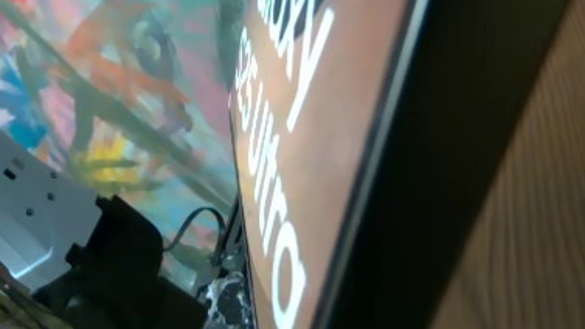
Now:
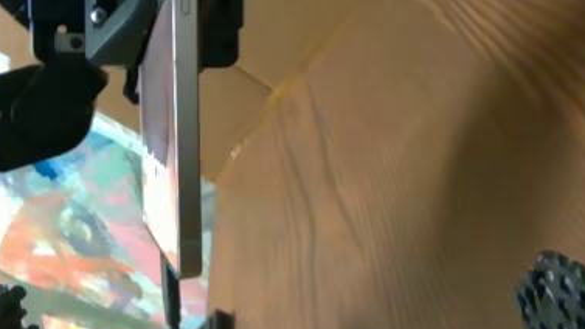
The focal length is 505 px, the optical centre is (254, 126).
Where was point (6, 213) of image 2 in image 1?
[83, 7]
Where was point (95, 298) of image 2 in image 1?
[146, 117]
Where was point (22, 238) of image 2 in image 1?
[93, 37]
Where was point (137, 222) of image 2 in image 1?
[209, 57]
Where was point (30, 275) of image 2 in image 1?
[91, 75]
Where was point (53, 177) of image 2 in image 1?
out of view
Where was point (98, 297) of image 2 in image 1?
[149, 116]
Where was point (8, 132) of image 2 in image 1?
moved
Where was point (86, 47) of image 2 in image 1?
moved
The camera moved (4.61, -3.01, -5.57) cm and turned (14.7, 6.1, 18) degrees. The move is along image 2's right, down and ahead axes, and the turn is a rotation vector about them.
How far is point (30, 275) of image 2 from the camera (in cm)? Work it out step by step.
In image 1: (91, 75)
Lens distortion: small
With the camera's turn undone = (91, 75) rotated by (-14.7, -6.1, -18) degrees = (38, 269)
Disparity in x = 38 − 30 = 8 px, too small to triangulate
Depth by eye ≈ 109.1 cm
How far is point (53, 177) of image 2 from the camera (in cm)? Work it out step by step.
In image 1: out of view, so can't triangulate
Depth by eye ≈ 96.5 cm
